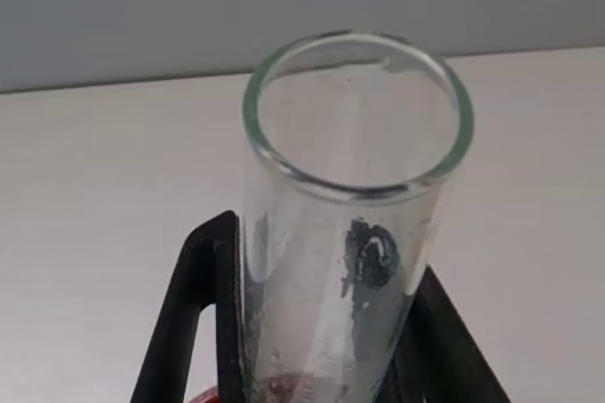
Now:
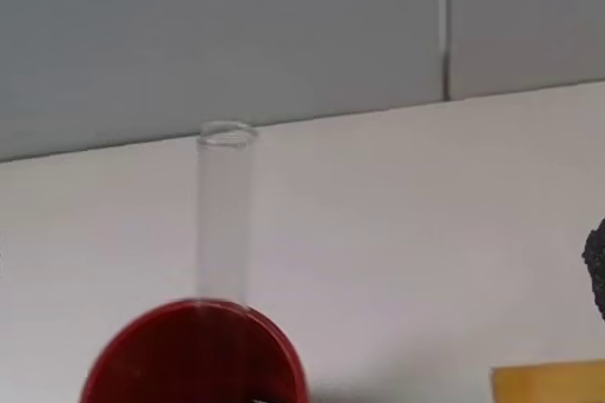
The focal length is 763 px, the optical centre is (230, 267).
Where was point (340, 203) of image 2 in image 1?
[474, 181]
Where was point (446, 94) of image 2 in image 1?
out of view
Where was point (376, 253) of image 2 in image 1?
[523, 259]
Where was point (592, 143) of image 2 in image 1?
out of view
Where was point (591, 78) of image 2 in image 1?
out of view
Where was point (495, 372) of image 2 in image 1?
out of view
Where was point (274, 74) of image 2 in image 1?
out of view
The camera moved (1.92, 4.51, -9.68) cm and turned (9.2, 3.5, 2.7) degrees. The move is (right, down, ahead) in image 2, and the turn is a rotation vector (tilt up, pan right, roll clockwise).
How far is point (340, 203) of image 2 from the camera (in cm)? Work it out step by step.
In image 1: (474, 181)
Lens distortion: small
Corrected for the turn = (474, 181) rotated by (-9.2, -3.5, -2.7) degrees = (421, 294)
Disparity in y = 294 - 203 = 91 px
Pixels from centre = 294 - 267 = 27 px
Depth = (focal length × move down - pixels from centre × move ahead) / disparity = (763 × 4.51 - 27 × (-9.68)) / 91 = (3441.13 - (-261.36)) / 91 = 3702.49 / 91 = 40.7 cm
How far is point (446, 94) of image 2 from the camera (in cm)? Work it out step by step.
In image 1: out of view, so can't triangulate
Depth by eye ≈ 41.1 cm
